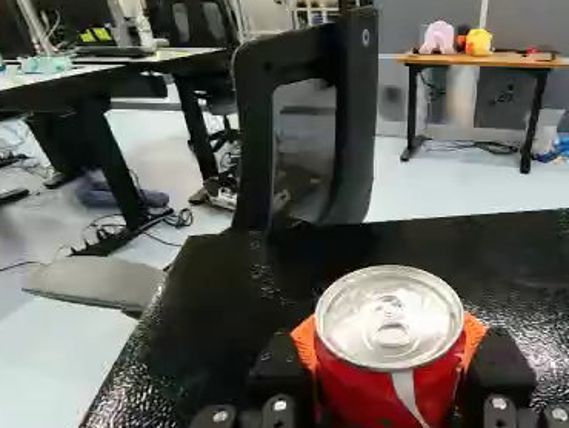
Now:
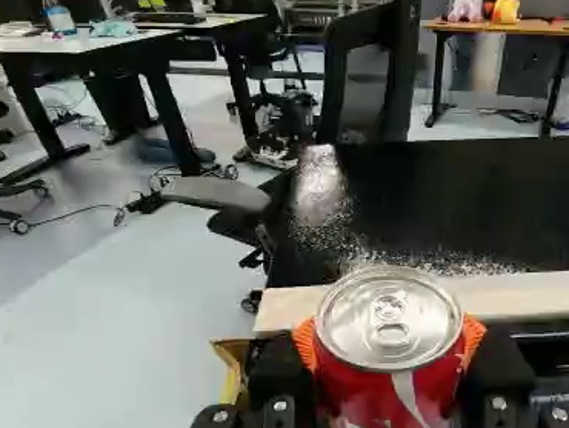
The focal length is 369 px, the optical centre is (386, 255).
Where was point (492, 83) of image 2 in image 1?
[469, 116]
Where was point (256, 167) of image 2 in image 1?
[213, 210]
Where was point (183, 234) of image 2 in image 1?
hidden
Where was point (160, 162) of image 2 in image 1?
[105, 208]
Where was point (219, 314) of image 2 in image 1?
hidden
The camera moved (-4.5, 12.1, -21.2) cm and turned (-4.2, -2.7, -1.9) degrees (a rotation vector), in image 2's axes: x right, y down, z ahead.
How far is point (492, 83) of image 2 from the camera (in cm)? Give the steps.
Same point in image 1: (469, 116)
Lens distortion: small
With the camera's turn undone = (469, 116) rotated by (4.2, 2.7, 1.9) degrees = (496, 86)
Disparity in x = 496 - 492 = 4 px, too small to triangulate
Depth by eye ≈ 309.1 cm
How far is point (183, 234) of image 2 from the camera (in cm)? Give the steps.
Same point in image 1: hidden, so can't triangulate
Depth by eye ≈ 176.0 cm
